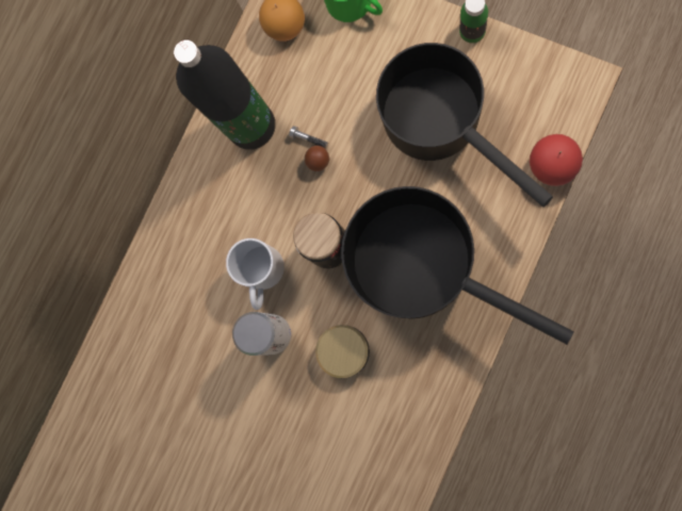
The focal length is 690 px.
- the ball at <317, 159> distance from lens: 1.151 m
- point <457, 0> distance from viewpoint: 2.179 m
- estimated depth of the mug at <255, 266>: 1.182 m
